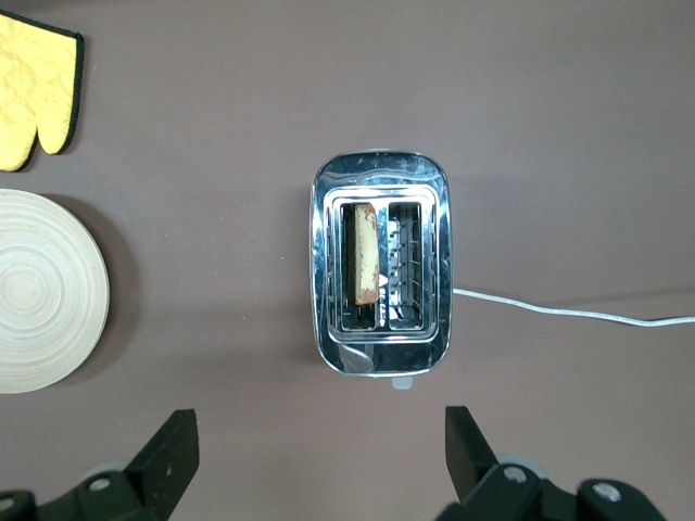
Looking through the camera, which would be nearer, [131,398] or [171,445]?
[171,445]

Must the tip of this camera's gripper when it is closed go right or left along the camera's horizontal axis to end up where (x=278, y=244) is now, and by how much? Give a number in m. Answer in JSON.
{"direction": "left", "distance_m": 0.097}

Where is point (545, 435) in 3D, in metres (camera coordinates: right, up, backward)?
(0.301, -0.268, -0.642)

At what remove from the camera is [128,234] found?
0.639 metres

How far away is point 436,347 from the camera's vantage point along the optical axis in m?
0.455

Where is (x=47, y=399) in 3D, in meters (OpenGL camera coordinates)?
(-0.478, -0.218, -0.657)

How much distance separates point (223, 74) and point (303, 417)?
534 mm

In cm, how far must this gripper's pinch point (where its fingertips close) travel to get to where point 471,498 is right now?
7.9

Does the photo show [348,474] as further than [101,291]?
Yes

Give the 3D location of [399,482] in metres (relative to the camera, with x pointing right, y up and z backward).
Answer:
(0.076, -0.344, -0.651)

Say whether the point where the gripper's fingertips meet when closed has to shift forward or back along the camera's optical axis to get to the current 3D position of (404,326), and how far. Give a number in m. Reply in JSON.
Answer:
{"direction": "forward", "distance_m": 0.301}

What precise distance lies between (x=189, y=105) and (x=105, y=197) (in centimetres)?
18.9

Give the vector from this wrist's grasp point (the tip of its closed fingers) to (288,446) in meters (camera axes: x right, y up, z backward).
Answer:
(-0.085, -0.228, -0.488)

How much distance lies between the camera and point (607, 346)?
63.2cm

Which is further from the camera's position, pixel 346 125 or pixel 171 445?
pixel 346 125

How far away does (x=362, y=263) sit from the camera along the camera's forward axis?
0.432m

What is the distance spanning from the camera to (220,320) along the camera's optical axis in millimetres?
643

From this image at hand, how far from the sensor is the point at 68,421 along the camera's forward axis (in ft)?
2.158

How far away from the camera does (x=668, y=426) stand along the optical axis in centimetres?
63.7

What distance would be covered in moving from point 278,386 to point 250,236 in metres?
0.236

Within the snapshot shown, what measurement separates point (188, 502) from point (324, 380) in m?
0.295

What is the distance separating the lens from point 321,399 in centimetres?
64.7

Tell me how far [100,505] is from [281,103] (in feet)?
1.982

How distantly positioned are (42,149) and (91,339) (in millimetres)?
299

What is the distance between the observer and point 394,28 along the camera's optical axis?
614 mm
